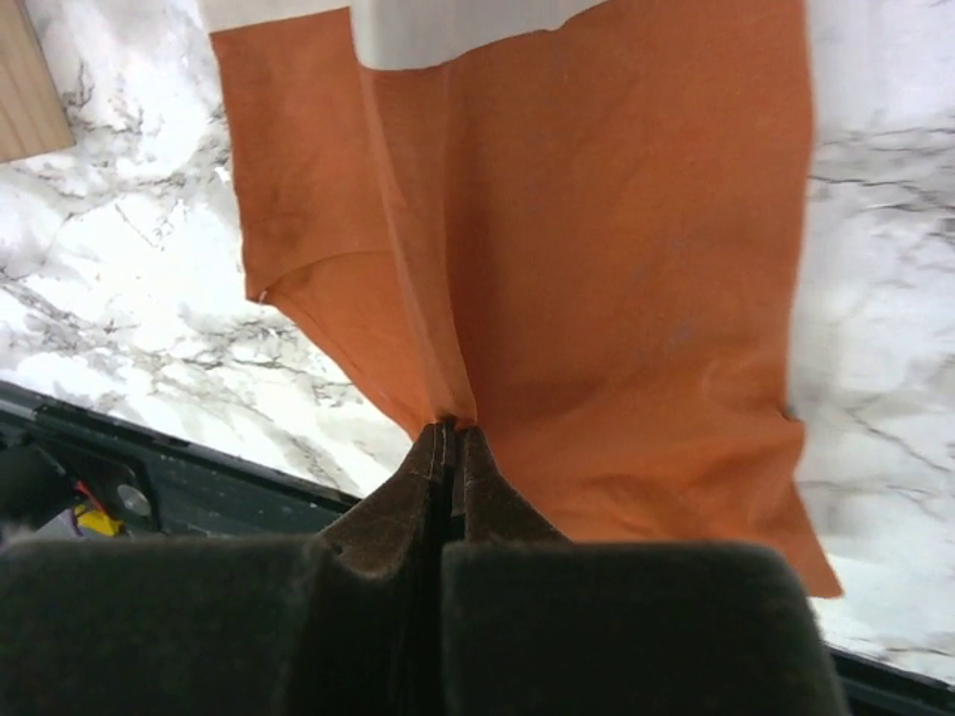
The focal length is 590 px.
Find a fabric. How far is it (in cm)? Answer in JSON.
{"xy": [523, 209], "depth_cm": 20.0}
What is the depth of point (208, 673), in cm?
2.9
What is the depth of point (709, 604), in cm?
3.0
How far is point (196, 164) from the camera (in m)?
0.253
